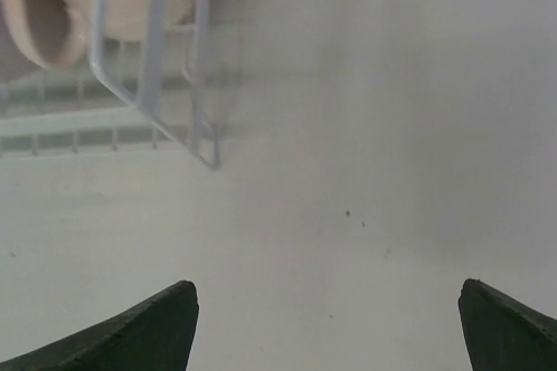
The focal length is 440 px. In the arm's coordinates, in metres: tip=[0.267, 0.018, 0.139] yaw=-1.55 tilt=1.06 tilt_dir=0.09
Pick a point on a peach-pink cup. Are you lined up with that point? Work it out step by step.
Peach-pink cup: pixel (40, 12)
Spot straight below the gripper: (356, 294)
Error right in the picture ≈ -0.164 m
Error up in the picture ≈ 0.150 m
Picture right, in the arm's axes = (cos(yaw), sin(yaw)) = (cos(-1.55), sin(-1.55)) = (0.021, -1.000)
Picture up, in the arm's axes = (-sin(yaw), cos(yaw)) = (1.000, 0.021)
Move = error right · picture right + error up · picture up = -0.164 · (0.021, -1.000) + 0.150 · (1.000, 0.021) = (0.147, 0.167) m
Target = tip + move = (0.267, 0.018) + (0.147, 0.167) = (0.414, 0.185) m
Distance to move = √(0.147² + 0.167²) = 0.222 m
Lined up (within 0.02 m)? 0.222 ≥ 0.02, so no
